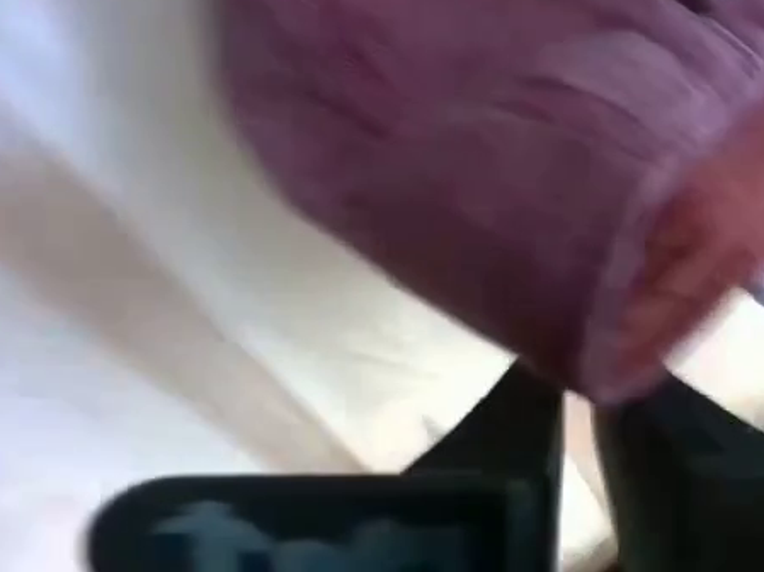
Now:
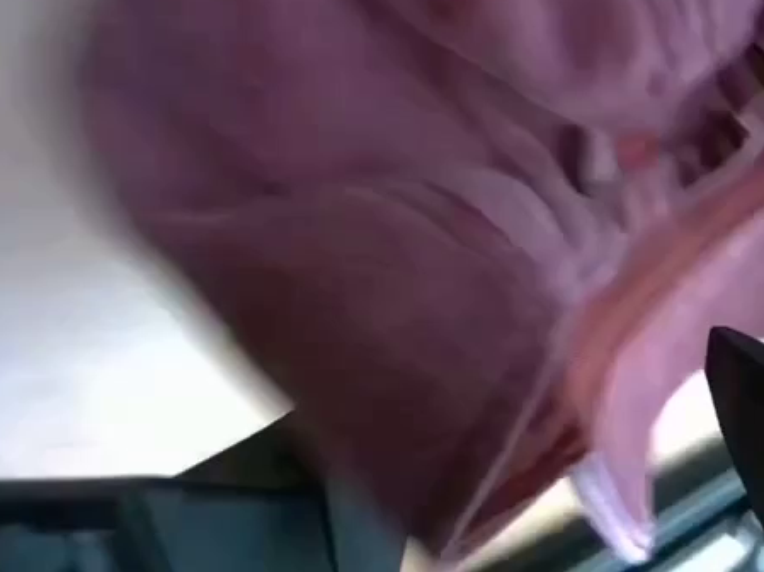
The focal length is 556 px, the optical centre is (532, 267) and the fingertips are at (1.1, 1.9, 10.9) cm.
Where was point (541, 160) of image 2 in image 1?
[648, 1]
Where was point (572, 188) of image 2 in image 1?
[692, 13]
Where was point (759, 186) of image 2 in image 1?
out of view
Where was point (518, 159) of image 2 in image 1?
[623, 10]
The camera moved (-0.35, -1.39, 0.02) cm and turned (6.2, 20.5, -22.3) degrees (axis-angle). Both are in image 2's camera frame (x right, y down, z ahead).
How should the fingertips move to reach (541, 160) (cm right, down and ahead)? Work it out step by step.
In image 1: (648, 1)
Lens distortion: small
Without the rotation = (648, 1) rotated by (-6.2, -20.5, 22.3) degrees = (525, 100)
Disparity in y = 100 - 160 = -60 px
Pixels from centre = 100 - 267 = -167 px
Depth = (focal length * move down - pixels from centre * move ahead) / disparity = (556 * (-1.39) - (-167) * 0.02) / (-60) = (-772.84 - (-3.34)) / (-60) = -769.5 / (-60) = 12.8 cm
Right of the camera = (x - centre x) * depth / focal length = (541 - 532) * 12.8 / 556 = 0.2 cm
Down from the camera = (y - centre y) * depth / focal length = (160 - 267) * 12.8 / 556 = -2.5 cm
From the fingertips = (right, down, depth) - fingertips = (0.2, -2.5, 12.8) - (1.1, 1.9, 10.9) = (-0.9, -4.4, 1.9) cm
Between the fingers? no
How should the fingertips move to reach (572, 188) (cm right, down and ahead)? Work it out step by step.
In image 1: (692, 13)
Lens distortion: small
Without the rotation = (692, 13) rotated by (-6.2, -20.5, 22.3) degrees = (556, 129)
Disparity in y = 129 - 188 = -59 px
Pixels from centre = 129 - 267 = -138 px
Depth = (focal length * move down - pixels from centre * move ahead) / disparity = (556 * (-1.39) - (-138) * 0.02) / (-59) = (-772.84 - (-2.76)) / (-59) = -770.08 / (-59) = 13.1 cm
Right of the camera = (x - centre x) * depth / focal length = (572 - 532) * 13.1 / 556 = 0.9 cm
Down from the camera = (y - centre y) * depth / focal length = (188 - 267) * 13.1 / 556 = -1.9 cm
From the fingertips = (right, down, depth) - fingertips = (0.9, -1.9, 13.1) - (1.1, 1.9, 10.9) = (-0.2, -3.8, 2.2) cm
Between the fingers? no
